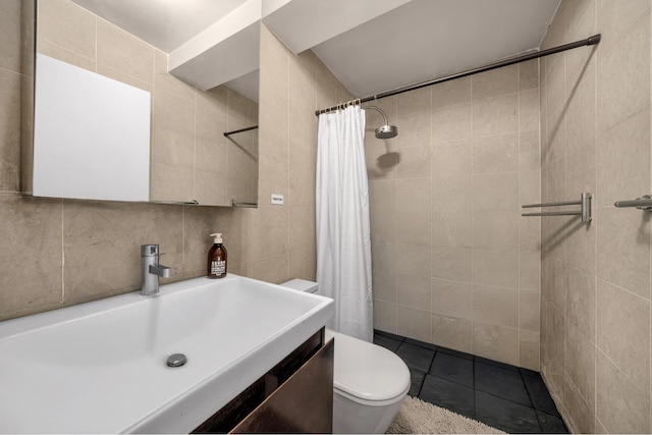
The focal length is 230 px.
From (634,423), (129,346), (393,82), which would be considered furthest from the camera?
(393,82)

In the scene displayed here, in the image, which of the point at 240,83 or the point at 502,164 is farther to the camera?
the point at 502,164

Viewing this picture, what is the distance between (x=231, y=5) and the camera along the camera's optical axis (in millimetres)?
995

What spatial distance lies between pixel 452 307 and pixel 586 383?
77cm

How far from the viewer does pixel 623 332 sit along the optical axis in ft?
2.50

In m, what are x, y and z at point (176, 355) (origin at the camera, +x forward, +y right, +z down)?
(0.61, -0.39, 0.36)

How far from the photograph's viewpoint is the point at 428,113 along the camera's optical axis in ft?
5.96

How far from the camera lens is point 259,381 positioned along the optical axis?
47 centimetres

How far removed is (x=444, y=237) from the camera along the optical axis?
1749 millimetres

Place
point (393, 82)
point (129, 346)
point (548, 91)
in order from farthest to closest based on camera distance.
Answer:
point (393, 82)
point (548, 91)
point (129, 346)

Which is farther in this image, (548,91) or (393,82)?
(393,82)

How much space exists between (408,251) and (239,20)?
1764 mm

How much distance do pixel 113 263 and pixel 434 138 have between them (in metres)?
1.98

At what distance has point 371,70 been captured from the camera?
5.85 ft

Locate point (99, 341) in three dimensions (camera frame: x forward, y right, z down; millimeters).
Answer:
(558, -544, 298)

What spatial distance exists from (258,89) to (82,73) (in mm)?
648

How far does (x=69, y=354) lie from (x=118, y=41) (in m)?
0.83

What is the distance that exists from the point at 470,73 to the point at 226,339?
1.59 meters

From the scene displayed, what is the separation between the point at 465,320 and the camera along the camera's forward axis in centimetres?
169

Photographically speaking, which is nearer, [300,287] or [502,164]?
[300,287]

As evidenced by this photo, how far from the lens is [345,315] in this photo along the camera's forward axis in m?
1.53

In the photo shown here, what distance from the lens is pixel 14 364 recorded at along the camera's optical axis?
1.41 ft

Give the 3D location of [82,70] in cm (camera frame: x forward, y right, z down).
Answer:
(62, -66, -39)
